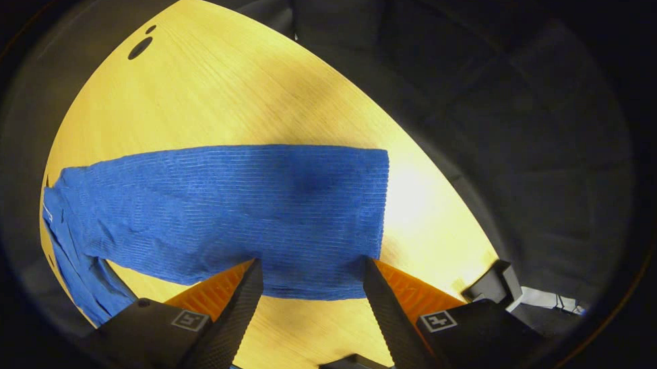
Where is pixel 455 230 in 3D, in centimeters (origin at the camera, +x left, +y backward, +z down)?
(-10.4, -15.0, 4.2)

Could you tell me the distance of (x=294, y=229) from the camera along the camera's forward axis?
151 mm

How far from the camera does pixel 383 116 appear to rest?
155mm

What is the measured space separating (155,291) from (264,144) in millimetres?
229

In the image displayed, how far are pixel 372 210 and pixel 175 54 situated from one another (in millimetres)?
299

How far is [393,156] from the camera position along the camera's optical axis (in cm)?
15.3

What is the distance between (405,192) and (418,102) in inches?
23.20

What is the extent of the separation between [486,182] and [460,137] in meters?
0.182

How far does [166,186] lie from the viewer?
6.09 inches

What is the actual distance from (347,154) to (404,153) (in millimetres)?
44

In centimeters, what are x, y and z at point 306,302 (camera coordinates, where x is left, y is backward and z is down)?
(1.6, -15.2, 11.0)

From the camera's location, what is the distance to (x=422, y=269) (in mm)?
150

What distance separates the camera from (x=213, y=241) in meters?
0.153

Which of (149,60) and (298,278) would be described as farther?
(149,60)

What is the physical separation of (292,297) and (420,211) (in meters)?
0.125

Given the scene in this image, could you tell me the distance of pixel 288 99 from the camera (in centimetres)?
15.8

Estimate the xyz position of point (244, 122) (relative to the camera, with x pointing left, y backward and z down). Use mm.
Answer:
(67, -159, -58)

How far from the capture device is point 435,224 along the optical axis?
15.1 centimetres

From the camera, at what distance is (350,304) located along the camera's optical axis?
0.152 m
